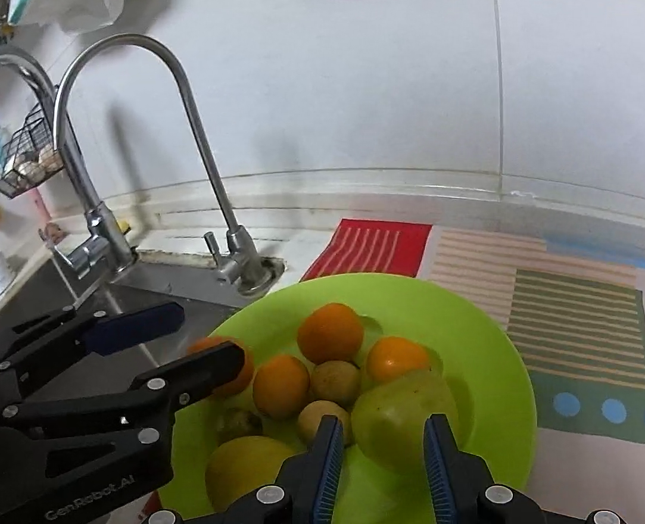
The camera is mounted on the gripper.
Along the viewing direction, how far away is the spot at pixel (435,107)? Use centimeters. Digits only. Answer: 27.6
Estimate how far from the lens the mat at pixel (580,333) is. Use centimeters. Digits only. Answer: 19.7
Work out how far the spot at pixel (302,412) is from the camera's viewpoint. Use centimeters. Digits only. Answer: 17.5
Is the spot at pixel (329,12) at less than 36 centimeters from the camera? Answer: yep
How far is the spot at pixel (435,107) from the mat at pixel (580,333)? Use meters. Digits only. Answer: 0.209
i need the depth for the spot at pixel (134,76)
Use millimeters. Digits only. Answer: 398
